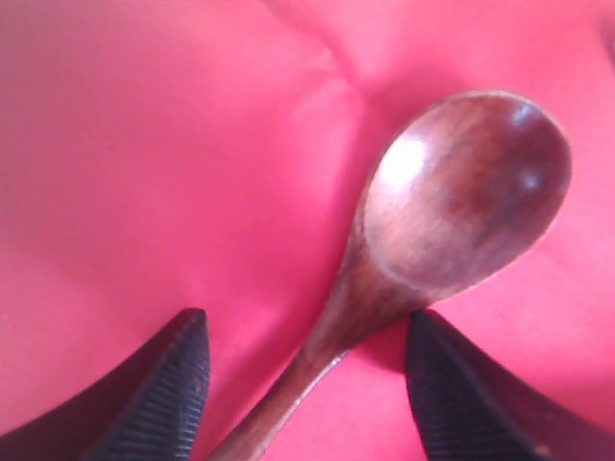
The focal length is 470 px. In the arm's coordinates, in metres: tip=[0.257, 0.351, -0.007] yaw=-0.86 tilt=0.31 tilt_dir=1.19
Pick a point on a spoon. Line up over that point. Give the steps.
Spoon: at (462, 201)
Where the gripper would land: (311, 345)
Offset right in the image ≈ 0.036 m
Offset up in the image ≈ 0.037 m
Image right, in the arm's axes = (cos(yaw), sin(yaw)) = (cos(-0.86), sin(-0.86)) = (0.652, -0.758)
Image up, in the arm's axes = (-sin(yaw), cos(yaw)) = (0.758, 0.652)
Move = offset right * image right + offset up * image up = 0.036 * (0.652, -0.758) + 0.037 * (0.758, 0.652) = (0.052, -0.003) m
New position = tip + move = (0.257, 0.351) + (0.052, -0.003) = (0.309, 0.348) m
Distance to move = sqrt(0.052^2 + (-0.003)^2) = 0.052 m
Lined up before the move (within 0.02 m)? 0.052 >= 0.02, so no
